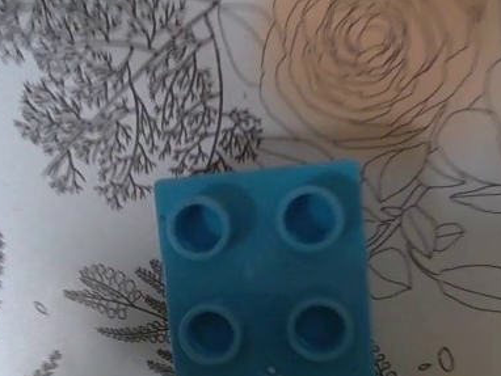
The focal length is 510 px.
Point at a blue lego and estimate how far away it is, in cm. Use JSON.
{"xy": [262, 246], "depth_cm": 7.7}
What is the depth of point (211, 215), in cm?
7.8
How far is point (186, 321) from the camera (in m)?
0.077
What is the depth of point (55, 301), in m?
0.106
